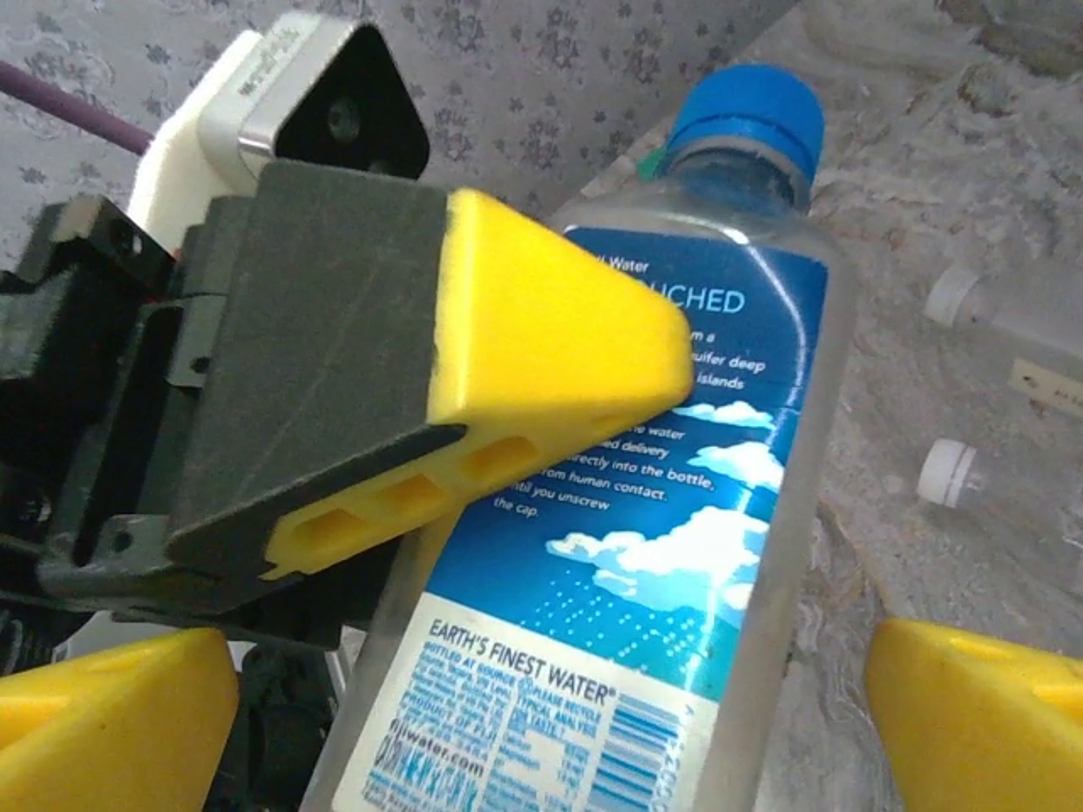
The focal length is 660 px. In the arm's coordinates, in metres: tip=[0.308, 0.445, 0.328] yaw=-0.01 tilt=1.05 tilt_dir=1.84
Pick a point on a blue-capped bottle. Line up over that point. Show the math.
Blue-capped bottle: pixel (677, 510)
Spot straight below the gripper: (551, 656)
Error right in the picture ≈ 0.023 m
Error up in the picture ≈ 0.014 m
Picture right, in the arm's axes = (cos(yaw), sin(yaw)) = (cos(-0.01), sin(-0.01)) = (1.000, -0.010)
Picture up, in the arm's axes = (-sin(yaw), cos(yaw)) = (0.010, 1.000)
Move = error right · picture right + error up · picture up = 0.023 · (1.000, -0.010) + 0.014 · (0.010, 1.000) = (0.023, 0.014) m
Target = tip + move = (0.308, 0.445) + (0.023, 0.014) = (0.331, 0.459) m
Distance to move = √(0.023² + 0.014²) = 0.027 m
Lined up already (within 0.02 m)? 0.027 ≥ 0.02, so no
